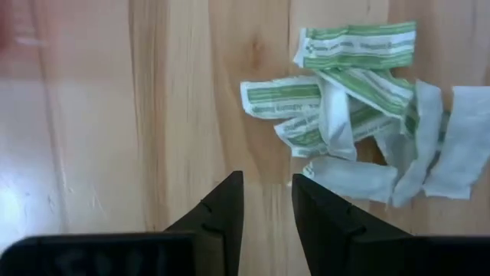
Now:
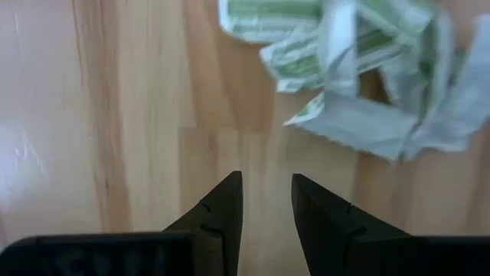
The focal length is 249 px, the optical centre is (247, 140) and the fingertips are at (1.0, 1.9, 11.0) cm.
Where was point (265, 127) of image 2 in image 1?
[283, 182]
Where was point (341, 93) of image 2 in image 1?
[341, 158]
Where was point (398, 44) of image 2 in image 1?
[385, 116]
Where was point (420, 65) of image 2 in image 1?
[406, 129]
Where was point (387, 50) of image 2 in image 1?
[376, 121]
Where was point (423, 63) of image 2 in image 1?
[409, 128]
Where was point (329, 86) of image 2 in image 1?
[331, 153]
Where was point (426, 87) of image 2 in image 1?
[414, 146]
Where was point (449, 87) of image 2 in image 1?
[440, 143]
